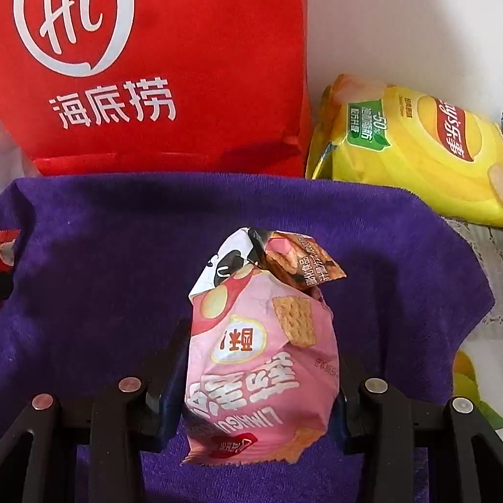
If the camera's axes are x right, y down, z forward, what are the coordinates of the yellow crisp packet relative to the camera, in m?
(0.082, -0.075, 0.170)
